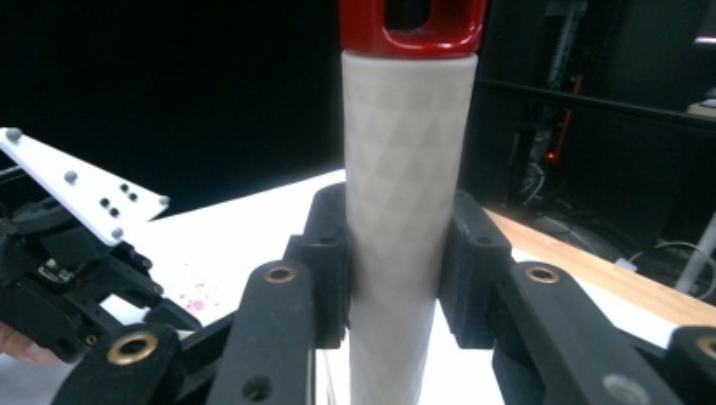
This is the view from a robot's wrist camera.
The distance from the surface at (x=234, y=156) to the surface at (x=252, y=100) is 18.3 centimetres.
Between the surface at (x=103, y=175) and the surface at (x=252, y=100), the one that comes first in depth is the surface at (x=103, y=175).
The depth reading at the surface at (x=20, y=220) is 20.4 centimetres.
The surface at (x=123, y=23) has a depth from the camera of 88.7 centimetres.
